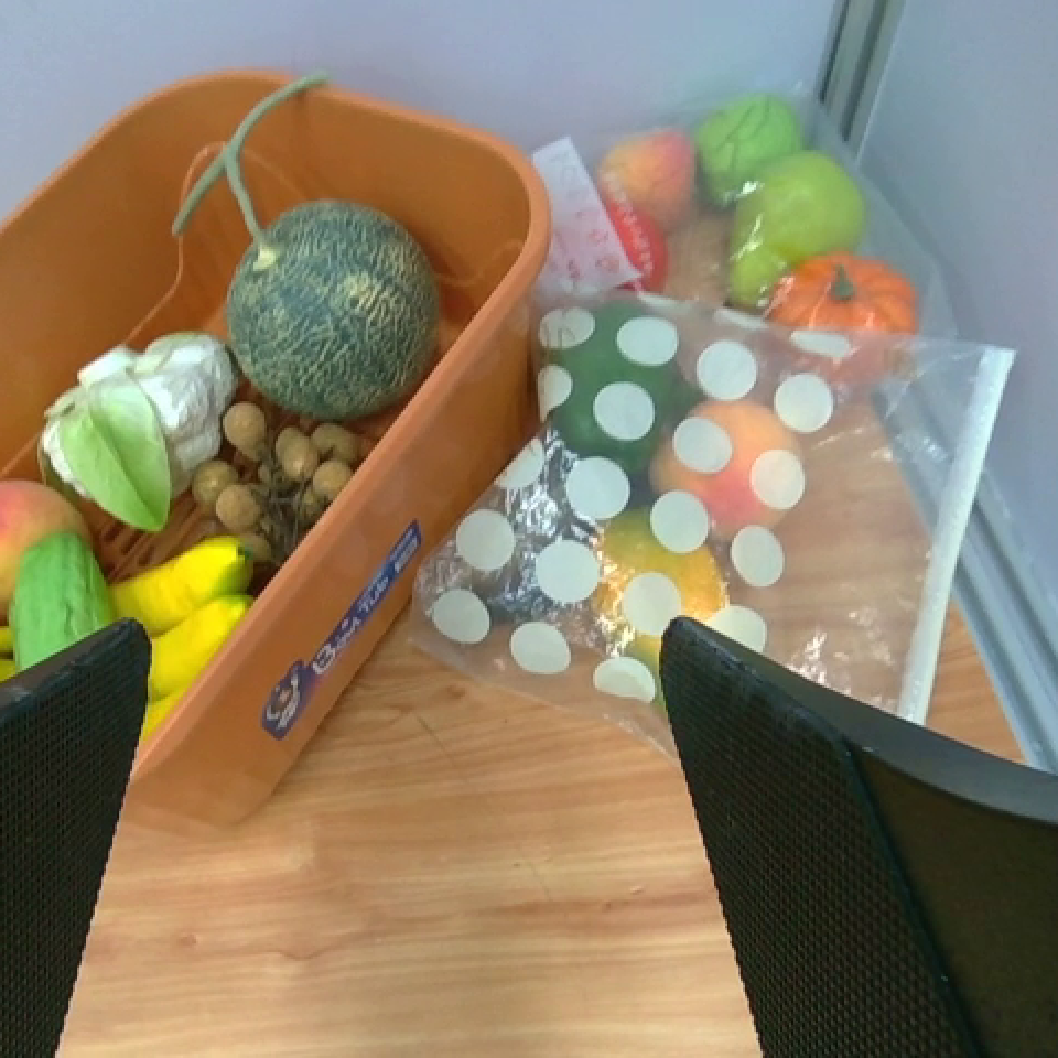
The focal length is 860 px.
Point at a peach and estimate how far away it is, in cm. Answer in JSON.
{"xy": [649, 166], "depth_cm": 53.8}
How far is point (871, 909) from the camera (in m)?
0.082
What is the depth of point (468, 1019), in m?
0.384
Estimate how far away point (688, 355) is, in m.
0.416
